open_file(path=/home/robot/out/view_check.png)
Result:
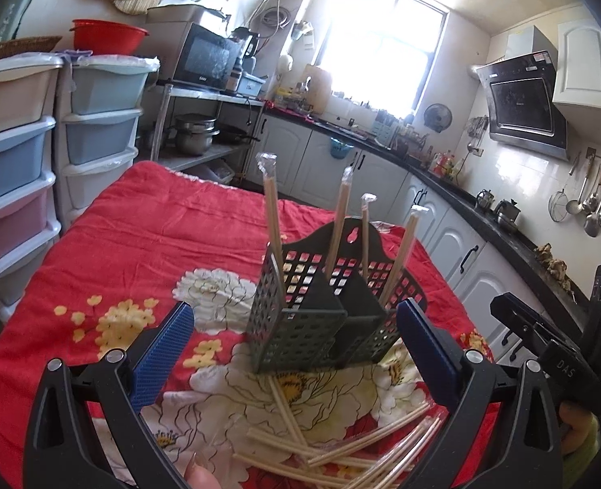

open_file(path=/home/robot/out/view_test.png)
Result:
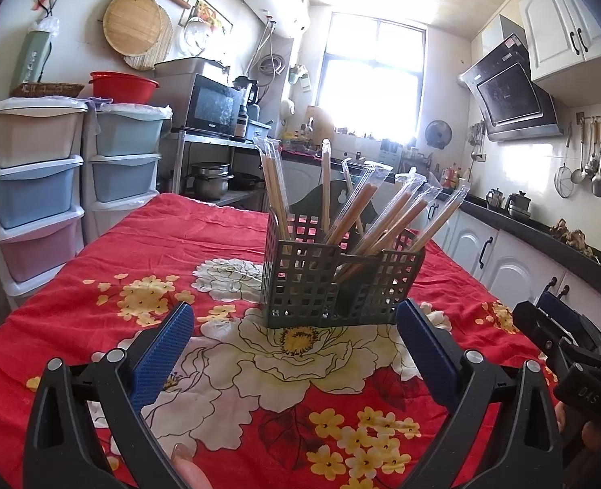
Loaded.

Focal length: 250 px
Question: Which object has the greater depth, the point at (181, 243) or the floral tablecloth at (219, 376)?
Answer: point at (181, 243)

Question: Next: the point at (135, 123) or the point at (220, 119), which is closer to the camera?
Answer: point at (135, 123)

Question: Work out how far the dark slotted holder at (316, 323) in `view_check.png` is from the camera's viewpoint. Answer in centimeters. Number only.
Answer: 20.6

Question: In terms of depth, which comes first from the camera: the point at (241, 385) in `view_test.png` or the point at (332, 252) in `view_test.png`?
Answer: point at (241, 385) in `view_test.png`

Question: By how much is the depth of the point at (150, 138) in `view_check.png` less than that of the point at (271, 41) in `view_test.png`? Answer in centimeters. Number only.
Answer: 81.2

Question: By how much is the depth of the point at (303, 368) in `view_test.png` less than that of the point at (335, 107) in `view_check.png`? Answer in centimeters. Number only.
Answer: 194.4

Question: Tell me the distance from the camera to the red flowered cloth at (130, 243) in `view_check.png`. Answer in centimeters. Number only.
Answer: 30.6

